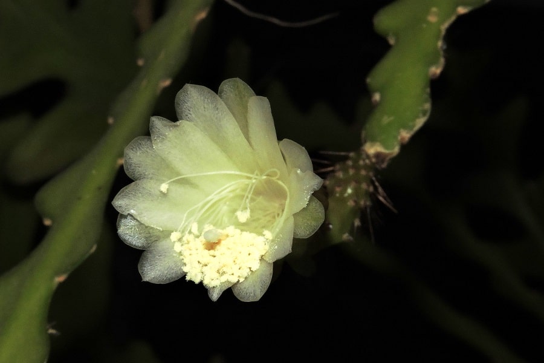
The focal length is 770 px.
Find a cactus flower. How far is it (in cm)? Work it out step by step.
Pixel: (216, 193)
Endpoints: (208, 294), (234, 78)
Size in pixels = √((234 - 208)² + (294 - 78)²) = 218 px
Real size ≈ 4.6 cm
Depth = focal length · real size / size in pixels = 770 · 4.6 / 218 = 16.2 cm
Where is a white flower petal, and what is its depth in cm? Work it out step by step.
Pixel: (158, 202)
Endpoints: (112, 202), (202, 199)
Size in pixels = √((202 - 112)² + (202 - 199)²) = 90 px
Real size ≈ 1.9 cm
Depth = focal length · real size / size in pixels = 770 · 1.9 / 90 = 16.3 cm
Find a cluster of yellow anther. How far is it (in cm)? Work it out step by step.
Pixel: (220, 253)
Endpoints: (176, 252), (267, 250)
Size in pixels = √((267 - 176)² + (252 - 250)²) = 91 px
Real size ≈ 1.9 cm
Depth = focal length · real size / size in pixels = 770 · 1.9 / 91 = 16.1 cm
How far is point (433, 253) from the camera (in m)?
0.221
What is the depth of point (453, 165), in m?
0.229
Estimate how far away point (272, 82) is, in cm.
22.3
